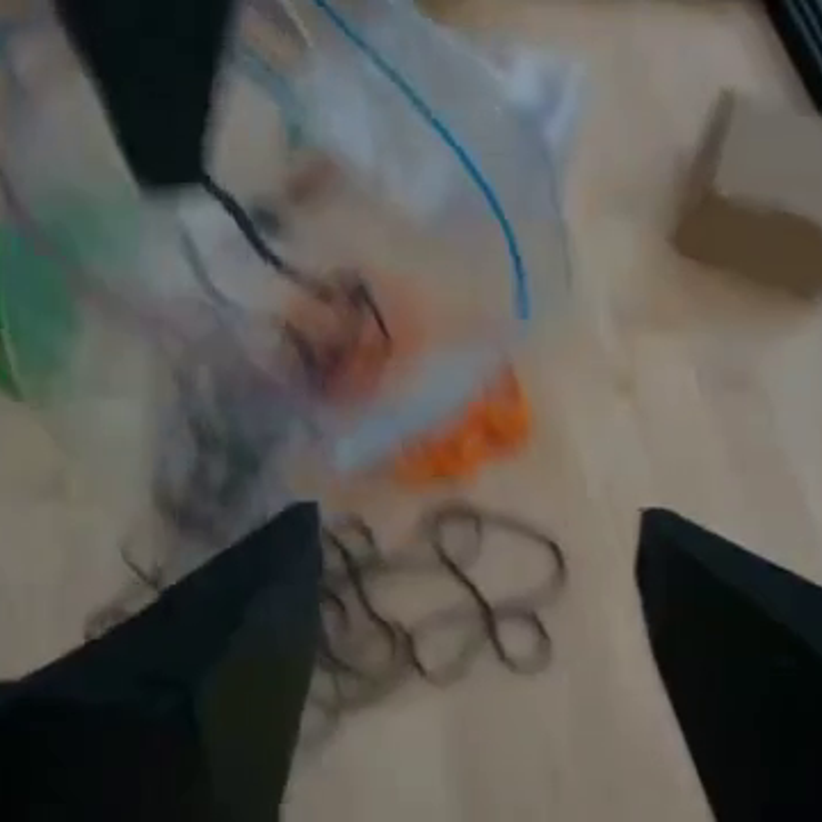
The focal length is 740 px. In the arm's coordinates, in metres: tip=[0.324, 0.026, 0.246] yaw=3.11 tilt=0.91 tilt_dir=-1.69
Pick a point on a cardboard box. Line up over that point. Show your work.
Cardboard box: at (784, 183)
Where the gripper would land: (361, 751)
Gap right in the image ≈ 0.243 m
Gap up in the image ≈ 0.313 m
Image right, in the arm's axes = (cos(yaw), sin(yaw)) = (cos(3.11), sin(3.11)) = (-1.000, 0.032)
Image up, in the arm's axes = (-sin(yaw), cos(yaw)) = (-0.032, -1.000)
Move = gap right × image right + gap up × image up = 0.243 × (-1.000, 0.032) + 0.313 × (-0.032, -1.000) = (-0.253, -0.305) m
New position = tip + move = (0.324, 0.026) + (-0.253, -0.305) = (0.071, -0.279) m
Length of the move = √((-0.253)² + (-0.305)²) = 0.396 m
Lined up already (within 0.02 m)? 0.396 ≥ 0.02, so no
